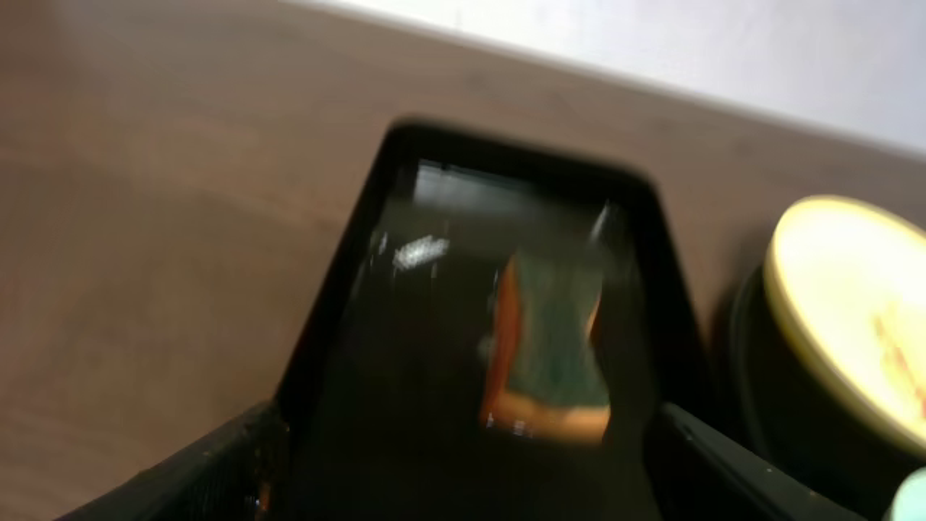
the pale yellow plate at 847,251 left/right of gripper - right
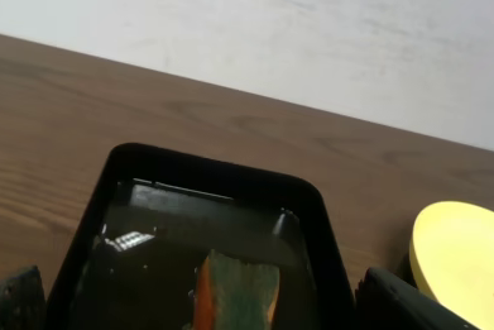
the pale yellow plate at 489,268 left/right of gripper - right
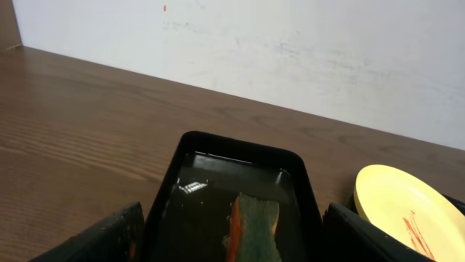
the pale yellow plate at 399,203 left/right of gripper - right
